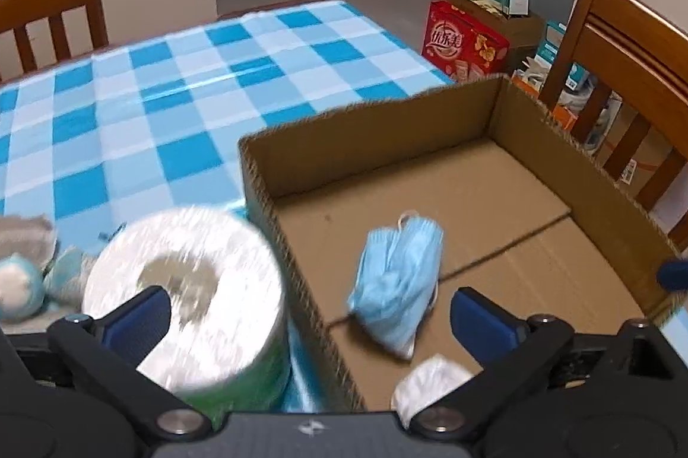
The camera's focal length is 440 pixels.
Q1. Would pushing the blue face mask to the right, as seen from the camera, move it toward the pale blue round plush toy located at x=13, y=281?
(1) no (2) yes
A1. 1

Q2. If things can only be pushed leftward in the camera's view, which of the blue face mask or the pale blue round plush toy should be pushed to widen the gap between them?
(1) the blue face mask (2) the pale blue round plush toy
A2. 2

